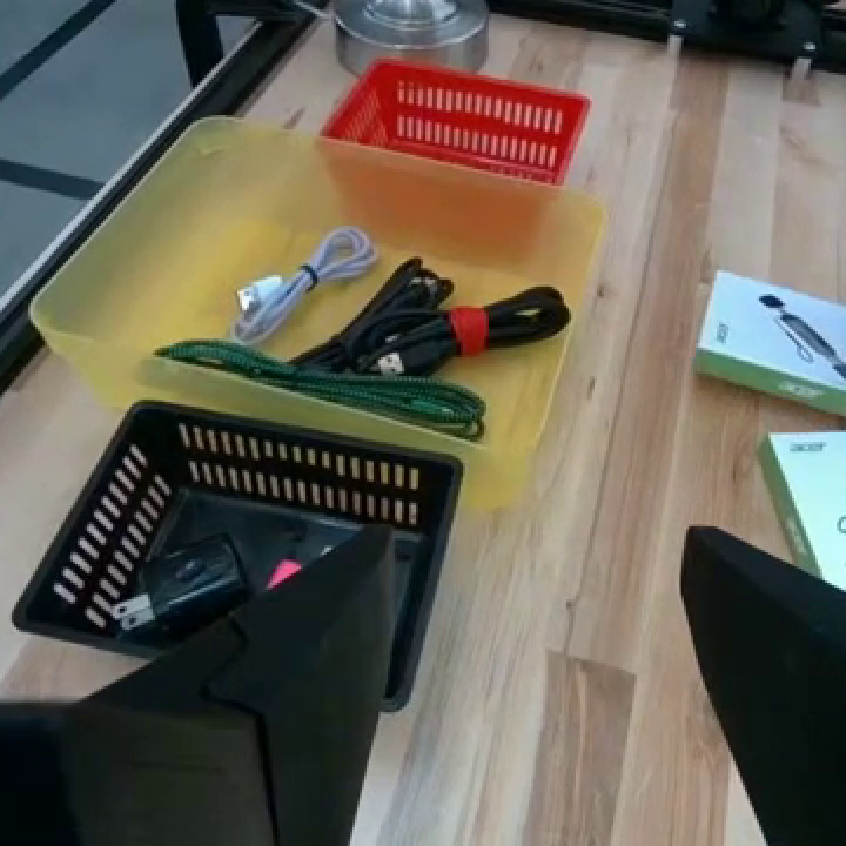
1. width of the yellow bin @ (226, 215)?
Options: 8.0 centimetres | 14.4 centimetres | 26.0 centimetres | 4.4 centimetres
26.0 centimetres
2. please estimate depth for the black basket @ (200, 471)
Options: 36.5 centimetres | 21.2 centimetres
36.5 centimetres
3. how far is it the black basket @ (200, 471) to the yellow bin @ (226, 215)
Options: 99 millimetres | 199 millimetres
199 millimetres
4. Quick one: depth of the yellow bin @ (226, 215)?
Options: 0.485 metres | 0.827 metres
0.485 metres
